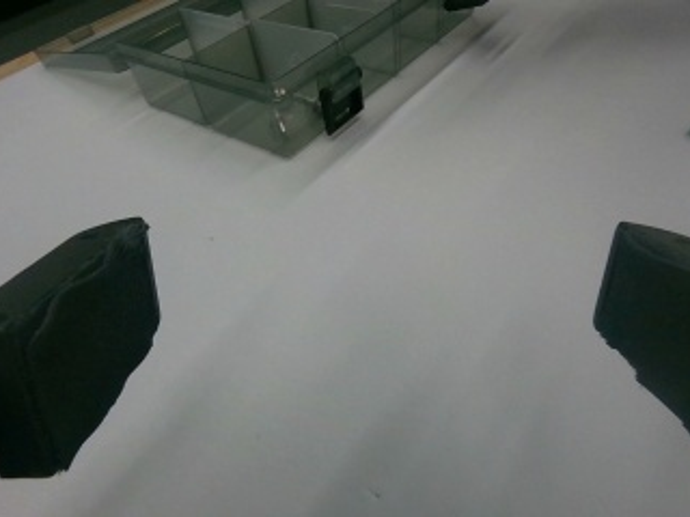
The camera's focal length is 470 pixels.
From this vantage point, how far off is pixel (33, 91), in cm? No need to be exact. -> 33 cm
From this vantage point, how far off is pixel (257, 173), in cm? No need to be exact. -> 23 cm
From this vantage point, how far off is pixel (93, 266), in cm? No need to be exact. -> 7 cm
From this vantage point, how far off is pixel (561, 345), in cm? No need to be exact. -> 15 cm
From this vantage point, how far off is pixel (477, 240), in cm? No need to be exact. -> 18 cm
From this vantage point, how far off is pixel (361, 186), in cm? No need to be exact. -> 21 cm
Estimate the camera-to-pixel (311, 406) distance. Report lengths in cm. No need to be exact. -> 14 cm
